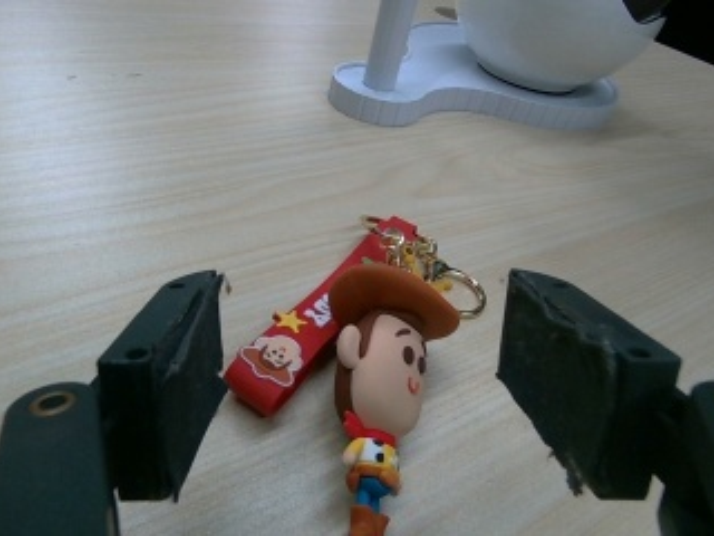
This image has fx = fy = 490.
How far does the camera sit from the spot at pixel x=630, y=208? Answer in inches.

10.7

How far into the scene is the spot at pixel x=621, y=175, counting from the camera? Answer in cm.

30.3

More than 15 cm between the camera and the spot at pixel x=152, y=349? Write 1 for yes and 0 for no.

0

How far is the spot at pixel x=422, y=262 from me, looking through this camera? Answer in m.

0.186

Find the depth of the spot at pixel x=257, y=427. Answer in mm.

128

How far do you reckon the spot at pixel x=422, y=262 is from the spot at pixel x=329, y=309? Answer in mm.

54

